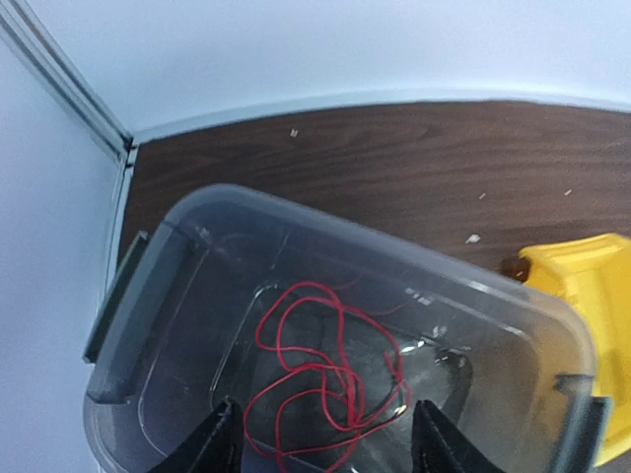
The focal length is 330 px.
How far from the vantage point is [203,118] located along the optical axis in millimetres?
377

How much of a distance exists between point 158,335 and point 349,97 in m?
0.32

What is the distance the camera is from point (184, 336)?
20.3 cm

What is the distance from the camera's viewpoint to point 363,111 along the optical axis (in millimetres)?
349

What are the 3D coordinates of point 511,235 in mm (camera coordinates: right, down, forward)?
(179, -11, 284)

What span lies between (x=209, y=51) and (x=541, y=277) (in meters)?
0.38

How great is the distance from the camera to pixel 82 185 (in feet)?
1.08

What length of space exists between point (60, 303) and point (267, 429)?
0.26 m

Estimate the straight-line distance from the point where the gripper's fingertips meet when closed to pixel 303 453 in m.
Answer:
0.18

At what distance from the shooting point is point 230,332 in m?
0.26

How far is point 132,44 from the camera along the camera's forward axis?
267 millimetres

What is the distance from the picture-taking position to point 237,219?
0.18m

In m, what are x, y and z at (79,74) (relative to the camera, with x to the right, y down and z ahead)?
(-0.285, -0.200, 0.278)

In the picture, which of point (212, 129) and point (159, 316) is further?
point (212, 129)

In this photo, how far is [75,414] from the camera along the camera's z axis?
0.853 ft

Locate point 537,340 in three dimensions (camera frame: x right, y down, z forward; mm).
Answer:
(117, 51, 151)

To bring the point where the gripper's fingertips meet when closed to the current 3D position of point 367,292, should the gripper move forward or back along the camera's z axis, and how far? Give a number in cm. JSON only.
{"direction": "forward", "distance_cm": 11.0}

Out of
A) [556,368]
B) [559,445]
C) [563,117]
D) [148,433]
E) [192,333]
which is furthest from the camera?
[563,117]

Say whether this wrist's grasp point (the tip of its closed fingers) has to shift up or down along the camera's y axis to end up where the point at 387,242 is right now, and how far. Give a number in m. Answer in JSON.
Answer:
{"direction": "up", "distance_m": 0.055}

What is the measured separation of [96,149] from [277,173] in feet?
0.85

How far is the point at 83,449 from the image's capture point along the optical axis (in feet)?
0.82

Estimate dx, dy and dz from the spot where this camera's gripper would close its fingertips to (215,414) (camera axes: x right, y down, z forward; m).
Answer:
(-0.031, -0.007, -0.013)

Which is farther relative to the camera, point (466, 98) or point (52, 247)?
point (466, 98)

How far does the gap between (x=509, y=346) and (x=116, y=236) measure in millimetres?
388

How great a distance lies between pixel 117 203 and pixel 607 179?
61.6 cm

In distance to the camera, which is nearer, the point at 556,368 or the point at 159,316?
the point at 556,368

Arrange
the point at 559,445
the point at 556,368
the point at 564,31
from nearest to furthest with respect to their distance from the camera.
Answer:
the point at 559,445, the point at 556,368, the point at 564,31
